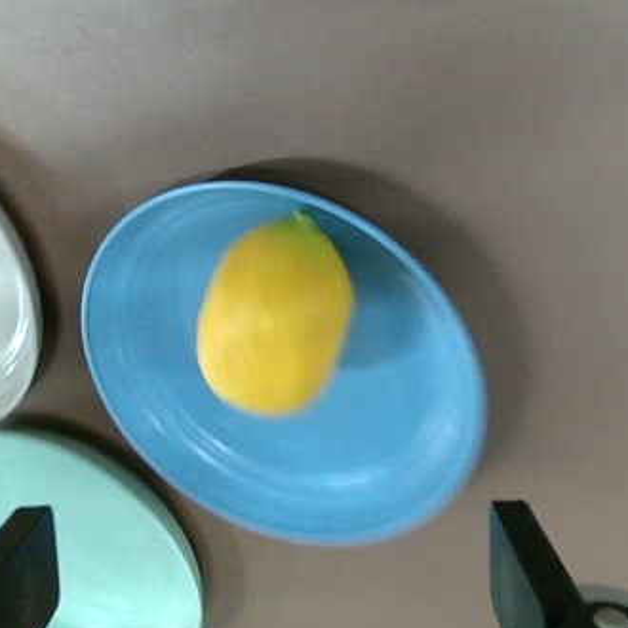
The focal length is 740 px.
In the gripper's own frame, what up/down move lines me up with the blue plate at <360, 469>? Down 7.8 cm.
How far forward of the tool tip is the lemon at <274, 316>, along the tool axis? 12.7 cm.
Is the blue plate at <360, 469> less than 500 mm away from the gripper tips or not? Yep.
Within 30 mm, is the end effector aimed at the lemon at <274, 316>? Yep.
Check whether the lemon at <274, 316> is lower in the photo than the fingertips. Nope.
